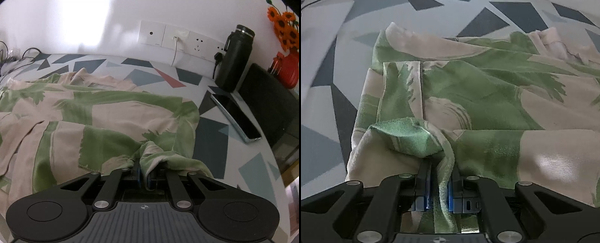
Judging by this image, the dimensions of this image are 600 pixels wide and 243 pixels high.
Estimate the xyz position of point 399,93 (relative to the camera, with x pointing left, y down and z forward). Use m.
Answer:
(0.044, -0.025, 0.202)

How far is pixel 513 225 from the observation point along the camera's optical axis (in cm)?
6.6

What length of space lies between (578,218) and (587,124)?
17.6 centimetres

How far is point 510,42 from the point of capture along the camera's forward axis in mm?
296

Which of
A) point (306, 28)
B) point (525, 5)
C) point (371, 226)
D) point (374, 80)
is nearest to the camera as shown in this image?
point (371, 226)

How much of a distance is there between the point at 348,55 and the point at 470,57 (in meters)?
0.144

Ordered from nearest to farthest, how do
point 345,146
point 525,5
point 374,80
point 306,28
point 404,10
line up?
point 345,146
point 374,80
point 306,28
point 404,10
point 525,5

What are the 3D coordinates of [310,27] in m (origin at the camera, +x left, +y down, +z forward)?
(0.210, -0.139, 0.295)

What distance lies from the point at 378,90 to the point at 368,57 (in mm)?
78

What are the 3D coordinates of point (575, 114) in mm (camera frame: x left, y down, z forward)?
(-125, -5, 218)

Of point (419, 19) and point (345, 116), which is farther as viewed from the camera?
point (419, 19)

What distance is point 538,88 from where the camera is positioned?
23.9 cm

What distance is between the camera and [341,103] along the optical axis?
21.1 centimetres

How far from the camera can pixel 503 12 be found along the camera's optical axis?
39.1 centimetres

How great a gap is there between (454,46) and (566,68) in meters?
0.147

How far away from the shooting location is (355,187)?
0.285 ft

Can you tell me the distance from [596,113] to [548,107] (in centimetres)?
6.7

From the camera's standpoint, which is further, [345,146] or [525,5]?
[525,5]

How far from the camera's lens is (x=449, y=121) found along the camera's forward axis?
18.9cm

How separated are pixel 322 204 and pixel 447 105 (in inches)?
5.42

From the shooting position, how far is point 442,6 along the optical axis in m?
0.369

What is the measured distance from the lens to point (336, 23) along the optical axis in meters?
0.304
